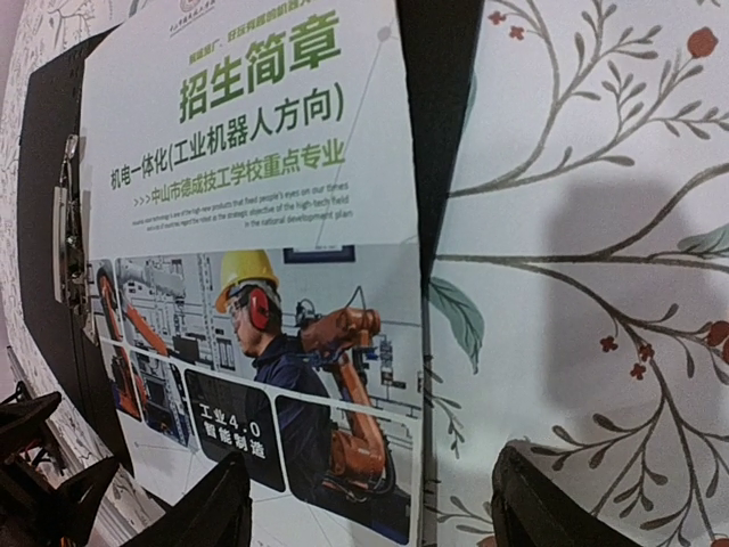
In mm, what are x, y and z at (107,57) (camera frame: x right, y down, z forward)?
(-157, -130, 174)

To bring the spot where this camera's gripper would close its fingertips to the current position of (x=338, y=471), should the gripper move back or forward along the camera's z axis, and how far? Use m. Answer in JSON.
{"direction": "forward", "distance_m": 0.028}

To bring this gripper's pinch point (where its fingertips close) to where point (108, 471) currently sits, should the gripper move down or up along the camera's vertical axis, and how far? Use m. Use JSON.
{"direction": "down", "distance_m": 0.101}

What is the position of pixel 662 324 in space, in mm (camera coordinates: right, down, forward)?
(68, 12, 71)

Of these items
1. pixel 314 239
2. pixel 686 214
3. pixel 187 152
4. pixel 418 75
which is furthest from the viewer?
pixel 187 152

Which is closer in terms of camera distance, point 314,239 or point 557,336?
point 557,336

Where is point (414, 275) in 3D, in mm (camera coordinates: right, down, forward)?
(12, 1, 99)

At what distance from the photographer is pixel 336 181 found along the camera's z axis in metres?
0.106

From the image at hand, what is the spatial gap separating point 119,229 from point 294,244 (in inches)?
4.80

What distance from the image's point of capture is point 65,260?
183 mm

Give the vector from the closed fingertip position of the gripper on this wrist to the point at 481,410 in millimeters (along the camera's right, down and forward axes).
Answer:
(29, -16, 3)

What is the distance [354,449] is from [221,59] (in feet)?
0.476

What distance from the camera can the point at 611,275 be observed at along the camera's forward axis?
77 millimetres

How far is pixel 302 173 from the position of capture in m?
0.111

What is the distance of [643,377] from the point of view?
7.4 cm

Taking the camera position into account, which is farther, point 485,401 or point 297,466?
point 297,466

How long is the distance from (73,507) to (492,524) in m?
0.299

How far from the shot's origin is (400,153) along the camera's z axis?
95mm

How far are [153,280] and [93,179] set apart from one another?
90 millimetres

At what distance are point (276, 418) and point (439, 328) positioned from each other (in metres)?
0.072

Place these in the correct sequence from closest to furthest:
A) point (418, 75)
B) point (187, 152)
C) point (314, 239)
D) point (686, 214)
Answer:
point (686, 214)
point (418, 75)
point (314, 239)
point (187, 152)

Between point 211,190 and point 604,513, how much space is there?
166mm

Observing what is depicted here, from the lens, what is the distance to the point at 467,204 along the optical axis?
0.300 ft

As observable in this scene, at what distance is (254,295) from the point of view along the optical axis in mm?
128

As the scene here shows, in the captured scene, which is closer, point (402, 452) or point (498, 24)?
point (498, 24)

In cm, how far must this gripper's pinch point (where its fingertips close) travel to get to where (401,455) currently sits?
1.9

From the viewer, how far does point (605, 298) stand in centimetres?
7.8
